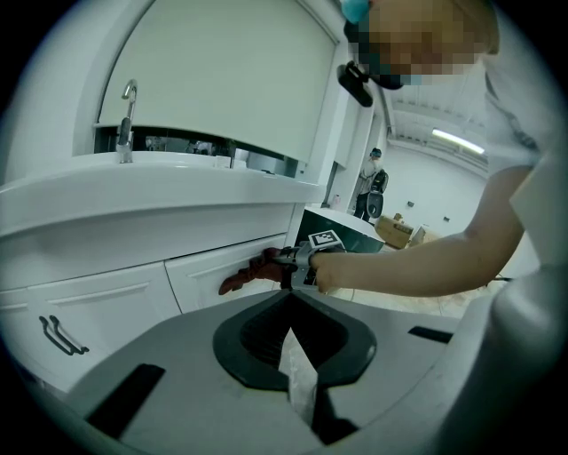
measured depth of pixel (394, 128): 236 cm
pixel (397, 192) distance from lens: 302 cm
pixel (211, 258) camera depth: 23 cm
